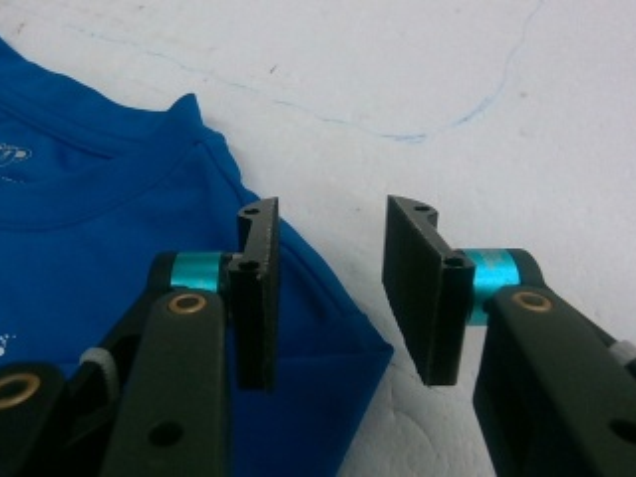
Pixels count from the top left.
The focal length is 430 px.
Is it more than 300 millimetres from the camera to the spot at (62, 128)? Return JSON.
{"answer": false}

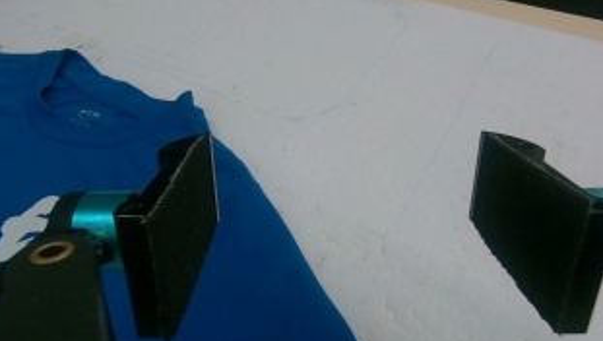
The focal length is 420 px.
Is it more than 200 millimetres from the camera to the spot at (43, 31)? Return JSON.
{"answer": true}

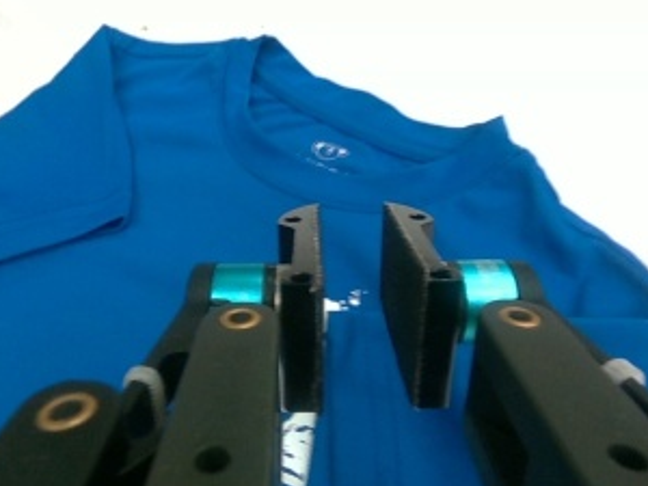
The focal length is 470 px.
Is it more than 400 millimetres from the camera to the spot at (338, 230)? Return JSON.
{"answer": false}

